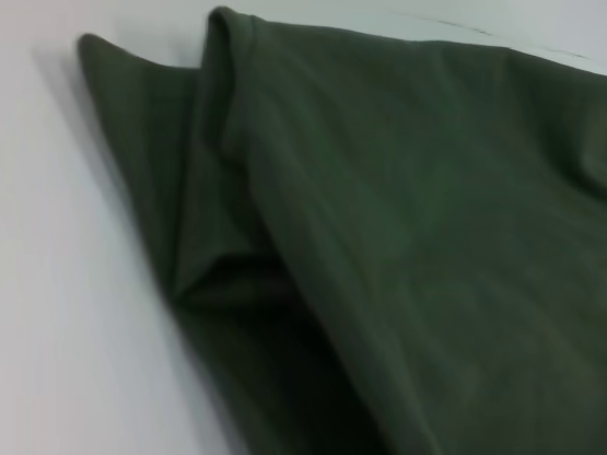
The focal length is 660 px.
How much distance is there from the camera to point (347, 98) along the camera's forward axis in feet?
0.96

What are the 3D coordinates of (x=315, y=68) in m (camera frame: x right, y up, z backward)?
(0.005, 0.068, -0.287)

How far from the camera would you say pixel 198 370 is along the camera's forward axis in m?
0.20

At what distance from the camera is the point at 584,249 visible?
0.33 m

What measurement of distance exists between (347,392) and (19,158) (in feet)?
0.44

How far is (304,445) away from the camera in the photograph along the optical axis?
0.20m

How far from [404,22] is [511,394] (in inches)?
10.26

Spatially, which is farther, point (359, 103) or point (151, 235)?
point (359, 103)

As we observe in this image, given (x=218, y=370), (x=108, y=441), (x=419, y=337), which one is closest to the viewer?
(x=108, y=441)

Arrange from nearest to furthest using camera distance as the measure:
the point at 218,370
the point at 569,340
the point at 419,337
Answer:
1. the point at 218,370
2. the point at 419,337
3. the point at 569,340

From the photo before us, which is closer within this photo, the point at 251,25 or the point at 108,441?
the point at 108,441

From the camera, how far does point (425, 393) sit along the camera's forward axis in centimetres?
23.4

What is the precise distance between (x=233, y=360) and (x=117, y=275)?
4.6 cm

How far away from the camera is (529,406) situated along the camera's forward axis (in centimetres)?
25.4

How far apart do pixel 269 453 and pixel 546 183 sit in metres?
0.22

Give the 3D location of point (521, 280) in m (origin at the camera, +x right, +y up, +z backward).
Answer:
(0.097, -0.024, -0.298)

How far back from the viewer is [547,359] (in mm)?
274

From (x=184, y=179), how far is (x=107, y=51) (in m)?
0.06

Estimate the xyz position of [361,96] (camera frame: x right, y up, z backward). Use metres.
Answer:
(0.026, 0.058, -0.299)

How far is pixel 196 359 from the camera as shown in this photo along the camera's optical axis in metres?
0.21

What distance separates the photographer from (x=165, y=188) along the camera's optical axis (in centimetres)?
23.9

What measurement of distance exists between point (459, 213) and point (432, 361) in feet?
0.28

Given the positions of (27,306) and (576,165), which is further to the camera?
(576,165)
